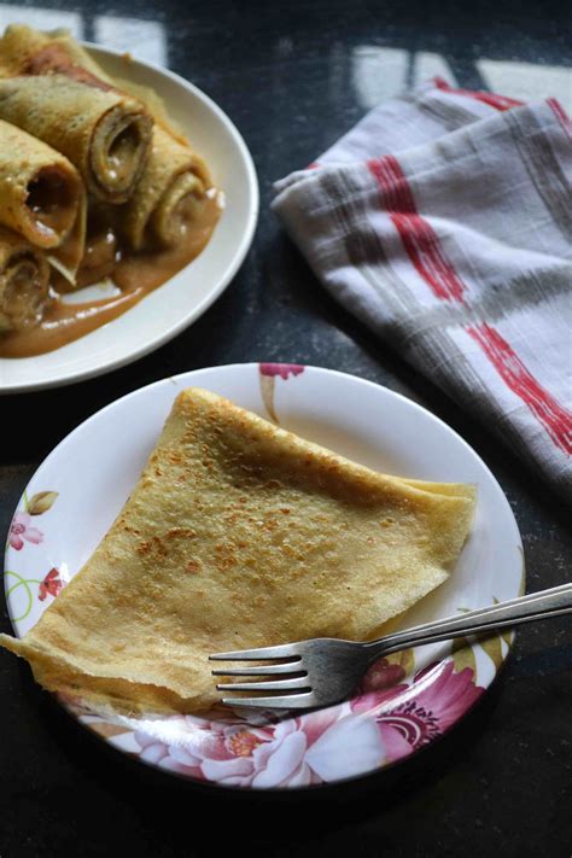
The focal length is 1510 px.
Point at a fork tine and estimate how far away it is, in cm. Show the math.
Pixel: (275, 701)
Edge pixels: (223, 702), (317, 701)
Span in the image = sqrt((317 - 223)^2 + (702 - 701)^2) = 94 px
True span: about 3.4 cm
Depth = focal length * true span / span in the image = 1510 * 3.4 / 94 = 54.6 cm
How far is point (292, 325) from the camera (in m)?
0.696
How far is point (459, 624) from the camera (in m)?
0.554
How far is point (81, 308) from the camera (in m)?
0.686
